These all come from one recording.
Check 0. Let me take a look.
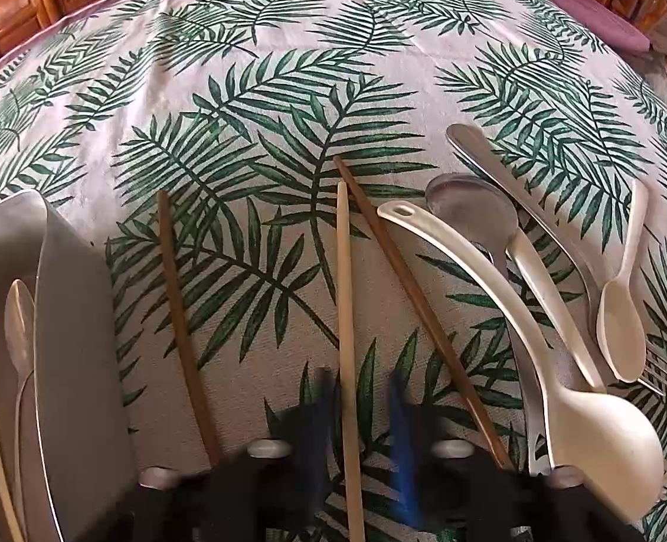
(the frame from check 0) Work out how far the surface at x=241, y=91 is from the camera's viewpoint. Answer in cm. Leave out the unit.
20.3

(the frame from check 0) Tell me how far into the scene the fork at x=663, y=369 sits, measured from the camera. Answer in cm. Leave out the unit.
12.4

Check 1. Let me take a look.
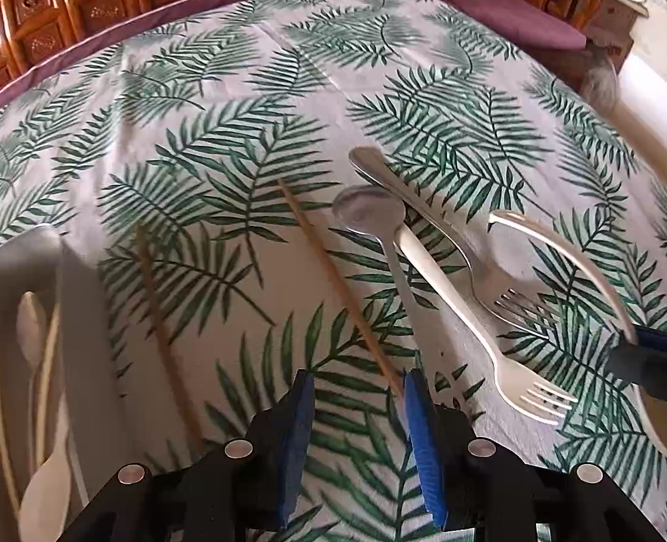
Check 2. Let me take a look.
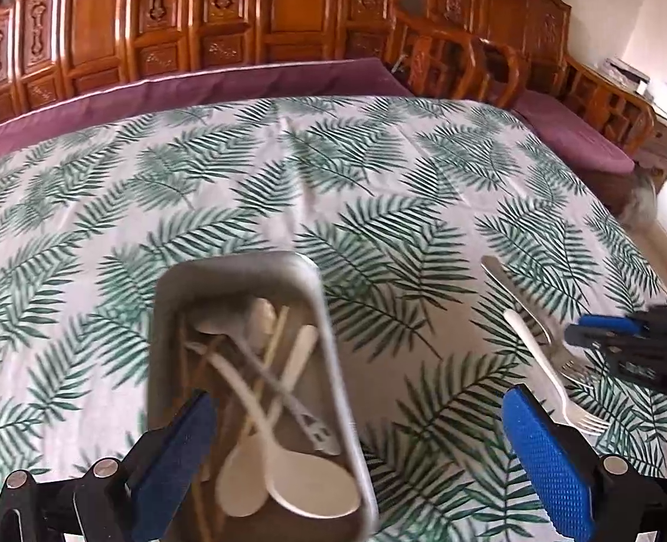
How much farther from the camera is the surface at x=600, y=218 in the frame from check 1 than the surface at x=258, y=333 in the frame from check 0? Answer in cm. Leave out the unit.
9.0

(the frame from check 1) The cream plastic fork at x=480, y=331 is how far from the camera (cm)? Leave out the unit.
17.8

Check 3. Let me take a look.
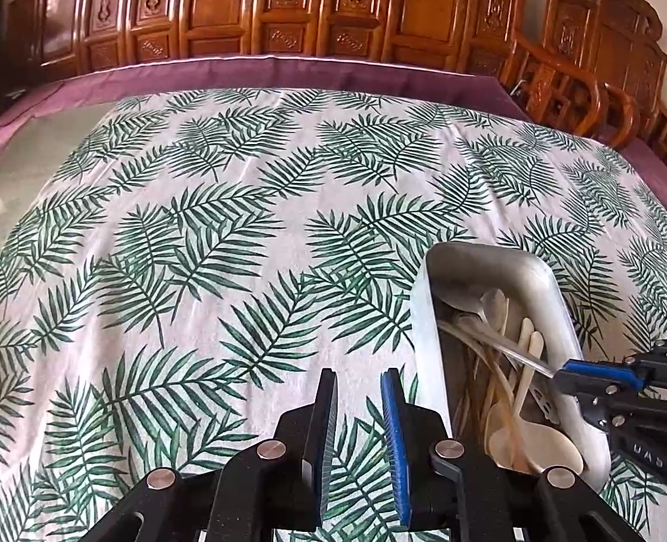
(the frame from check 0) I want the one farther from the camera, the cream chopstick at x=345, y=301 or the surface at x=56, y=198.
surface at x=56, y=198

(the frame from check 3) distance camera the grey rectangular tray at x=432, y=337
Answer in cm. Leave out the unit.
22.6

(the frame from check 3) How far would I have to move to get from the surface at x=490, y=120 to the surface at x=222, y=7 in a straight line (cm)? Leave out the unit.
97.6

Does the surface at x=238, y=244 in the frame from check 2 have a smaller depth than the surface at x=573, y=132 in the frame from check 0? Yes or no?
no

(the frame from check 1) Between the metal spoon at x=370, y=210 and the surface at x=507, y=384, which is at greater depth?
metal spoon at x=370, y=210

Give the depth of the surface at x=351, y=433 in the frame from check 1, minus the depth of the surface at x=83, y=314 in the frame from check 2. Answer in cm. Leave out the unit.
-11.9

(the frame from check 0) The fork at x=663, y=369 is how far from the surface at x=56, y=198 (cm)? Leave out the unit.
35.4

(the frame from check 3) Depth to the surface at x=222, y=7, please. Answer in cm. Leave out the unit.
94.7

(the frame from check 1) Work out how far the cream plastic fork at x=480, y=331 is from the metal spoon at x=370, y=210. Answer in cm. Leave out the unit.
9.7

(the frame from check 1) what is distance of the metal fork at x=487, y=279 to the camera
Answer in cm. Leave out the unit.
19.9

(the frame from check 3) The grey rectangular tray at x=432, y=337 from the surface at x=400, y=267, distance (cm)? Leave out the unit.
11.6

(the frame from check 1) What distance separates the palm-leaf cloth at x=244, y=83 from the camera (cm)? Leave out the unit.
30.2

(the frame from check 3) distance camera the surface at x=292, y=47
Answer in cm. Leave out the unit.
105.6

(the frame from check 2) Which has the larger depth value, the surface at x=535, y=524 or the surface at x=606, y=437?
surface at x=606, y=437

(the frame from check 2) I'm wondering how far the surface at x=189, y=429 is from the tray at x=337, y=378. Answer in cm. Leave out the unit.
12.7

